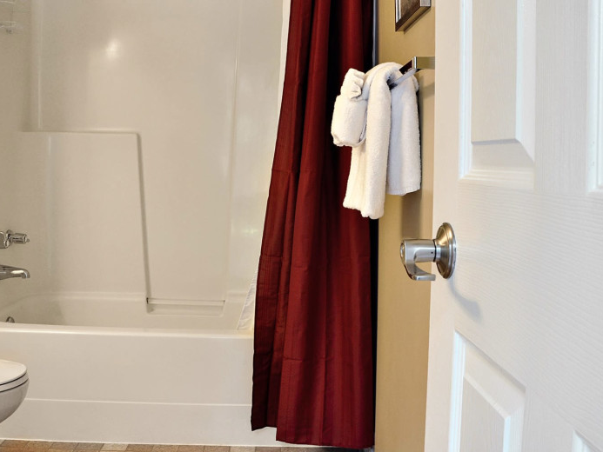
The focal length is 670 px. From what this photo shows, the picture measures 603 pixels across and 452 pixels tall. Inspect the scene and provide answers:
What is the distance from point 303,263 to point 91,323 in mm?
1480

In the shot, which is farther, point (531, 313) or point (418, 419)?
point (418, 419)

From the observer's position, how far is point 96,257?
3.28m

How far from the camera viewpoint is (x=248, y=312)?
265cm

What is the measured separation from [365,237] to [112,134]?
62.8 inches

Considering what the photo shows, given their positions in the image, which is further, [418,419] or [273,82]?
[273,82]

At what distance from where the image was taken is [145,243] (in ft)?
10.9

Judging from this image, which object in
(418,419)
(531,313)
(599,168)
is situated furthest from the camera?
(418,419)

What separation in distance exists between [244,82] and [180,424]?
1.63 m

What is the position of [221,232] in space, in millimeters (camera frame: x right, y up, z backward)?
(-397, -32, -3342)

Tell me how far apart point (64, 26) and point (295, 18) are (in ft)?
5.15

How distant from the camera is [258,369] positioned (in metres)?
2.42

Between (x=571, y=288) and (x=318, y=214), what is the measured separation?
1745mm

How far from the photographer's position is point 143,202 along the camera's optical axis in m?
3.32

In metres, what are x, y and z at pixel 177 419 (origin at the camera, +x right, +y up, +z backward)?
(-0.47, -0.74, -2.58)

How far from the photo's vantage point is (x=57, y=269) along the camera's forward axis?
3293 millimetres

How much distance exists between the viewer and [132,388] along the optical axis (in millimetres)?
2564

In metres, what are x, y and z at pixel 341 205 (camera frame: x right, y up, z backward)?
(0.14, 0.07, -2.31)

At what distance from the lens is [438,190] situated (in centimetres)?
92

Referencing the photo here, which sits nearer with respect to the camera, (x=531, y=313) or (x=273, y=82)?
(x=531, y=313)

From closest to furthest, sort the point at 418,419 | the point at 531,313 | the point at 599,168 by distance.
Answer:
the point at 599,168 < the point at 531,313 < the point at 418,419

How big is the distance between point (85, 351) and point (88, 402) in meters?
0.20

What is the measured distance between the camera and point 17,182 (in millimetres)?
3081
